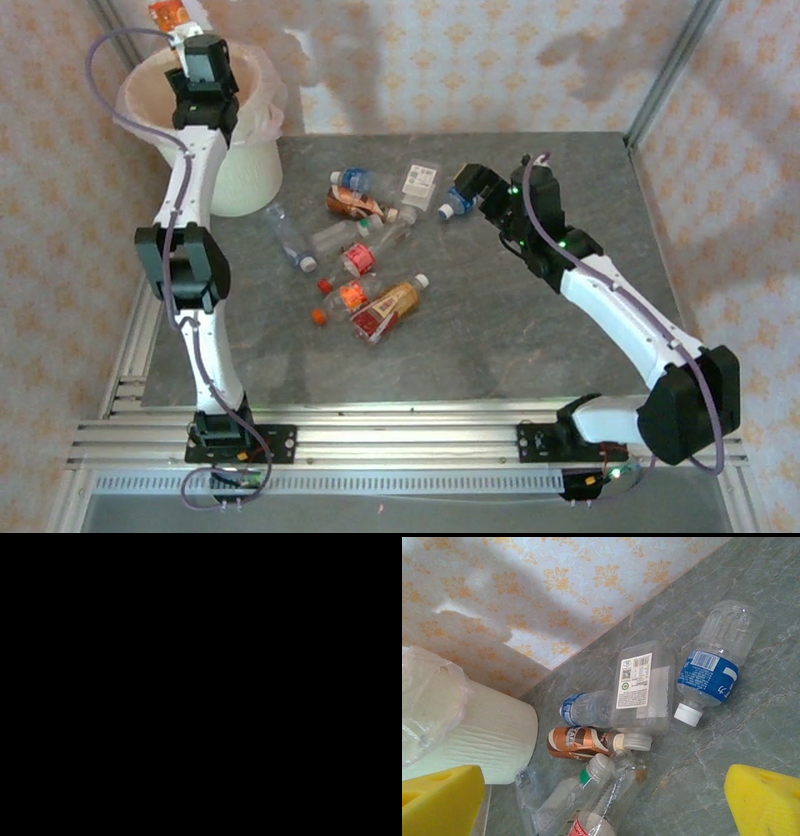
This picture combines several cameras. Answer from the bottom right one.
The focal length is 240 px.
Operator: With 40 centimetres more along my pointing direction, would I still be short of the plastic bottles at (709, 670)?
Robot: Nope.
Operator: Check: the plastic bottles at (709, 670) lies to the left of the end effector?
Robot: Nope.
